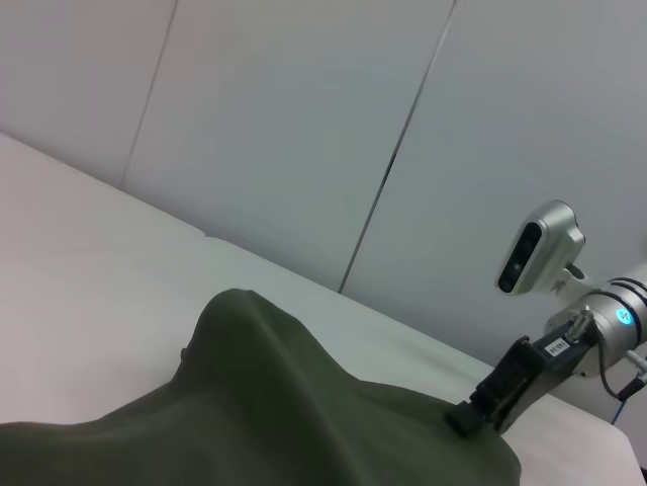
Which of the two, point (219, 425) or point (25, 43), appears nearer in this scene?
point (219, 425)

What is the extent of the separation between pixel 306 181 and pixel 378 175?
0.107 metres

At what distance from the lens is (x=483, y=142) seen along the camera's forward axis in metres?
0.812

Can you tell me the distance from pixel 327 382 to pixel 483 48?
0.519m

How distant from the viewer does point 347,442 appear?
0.406 m

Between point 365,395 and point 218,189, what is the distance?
0.515 m

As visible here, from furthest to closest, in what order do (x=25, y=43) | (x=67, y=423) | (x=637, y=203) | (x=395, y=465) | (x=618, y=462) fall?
(x=25, y=43), (x=637, y=203), (x=618, y=462), (x=395, y=465), (x=67, y=423)

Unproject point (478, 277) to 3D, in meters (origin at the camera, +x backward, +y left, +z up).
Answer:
(-0.836, -0.219, -0.041)

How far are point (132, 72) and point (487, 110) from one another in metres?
0.543

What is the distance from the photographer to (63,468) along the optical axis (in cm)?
32.1

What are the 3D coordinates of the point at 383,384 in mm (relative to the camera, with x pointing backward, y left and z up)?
(-562, -61, -125)

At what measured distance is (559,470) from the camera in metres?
0.565

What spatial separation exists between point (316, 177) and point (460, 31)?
0.272m

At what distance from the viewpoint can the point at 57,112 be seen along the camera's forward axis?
101.9 centimetres

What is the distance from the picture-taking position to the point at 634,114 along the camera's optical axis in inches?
29.69

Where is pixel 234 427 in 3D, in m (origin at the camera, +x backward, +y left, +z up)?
(-0.405, 0.054, -0.118)

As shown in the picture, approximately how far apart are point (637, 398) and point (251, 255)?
0.536 meters

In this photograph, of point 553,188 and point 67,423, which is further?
point 553,188

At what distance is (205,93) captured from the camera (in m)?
0.934

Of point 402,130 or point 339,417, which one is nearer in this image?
point 339,417

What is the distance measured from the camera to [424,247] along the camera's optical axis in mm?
854

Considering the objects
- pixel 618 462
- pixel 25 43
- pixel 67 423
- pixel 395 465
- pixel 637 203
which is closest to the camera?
pixel 67 423

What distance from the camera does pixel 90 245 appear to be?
672 millimetres
